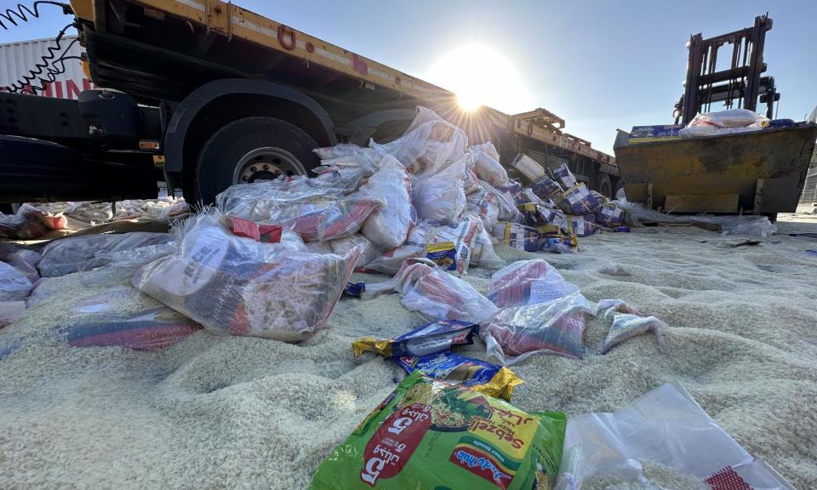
est. length of the truck wheel at pixel (252, 155): 0.96 metres
the truck wheel at pixel (252, 155) z-depth: 3.35 metres
